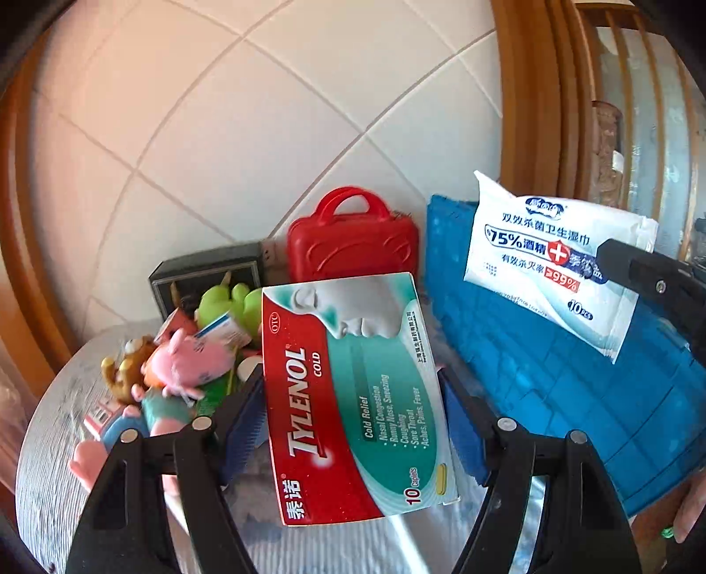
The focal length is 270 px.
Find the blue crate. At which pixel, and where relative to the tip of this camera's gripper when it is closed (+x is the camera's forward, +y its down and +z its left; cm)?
(552, 389), offset (9.4, 6.3, -21.9)

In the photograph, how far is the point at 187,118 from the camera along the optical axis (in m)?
0.441

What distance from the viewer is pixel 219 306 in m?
0.481

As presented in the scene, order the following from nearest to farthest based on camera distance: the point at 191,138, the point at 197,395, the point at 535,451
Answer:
the point at 535,451, the point at 197,395, the point at 191,138

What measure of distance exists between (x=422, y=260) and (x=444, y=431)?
614 millimetres

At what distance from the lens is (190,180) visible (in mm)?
520

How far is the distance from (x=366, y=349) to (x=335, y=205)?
0.483m

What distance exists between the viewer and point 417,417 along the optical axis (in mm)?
92

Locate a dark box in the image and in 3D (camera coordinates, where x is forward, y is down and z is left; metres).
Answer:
[208, 274], at (0.517, -0.052, 0.305)

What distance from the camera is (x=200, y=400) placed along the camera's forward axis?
31.8cm

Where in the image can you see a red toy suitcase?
(353, 243)

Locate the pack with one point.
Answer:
[552,261]

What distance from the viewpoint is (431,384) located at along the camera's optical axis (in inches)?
3.87

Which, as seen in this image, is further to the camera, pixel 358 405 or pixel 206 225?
pixel 206 225

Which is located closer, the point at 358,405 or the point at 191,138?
the point at 358,405

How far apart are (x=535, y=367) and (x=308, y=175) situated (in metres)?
0.604

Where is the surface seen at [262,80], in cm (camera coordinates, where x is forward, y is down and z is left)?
(45.0, -50.6, 20.7)

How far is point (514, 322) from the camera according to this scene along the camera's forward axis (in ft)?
0.942

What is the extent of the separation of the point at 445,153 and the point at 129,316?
1047 millimetres

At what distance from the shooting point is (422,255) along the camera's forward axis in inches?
26.12

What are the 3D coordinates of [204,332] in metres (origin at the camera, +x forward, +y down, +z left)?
(0.452, 0.062, 0.276)
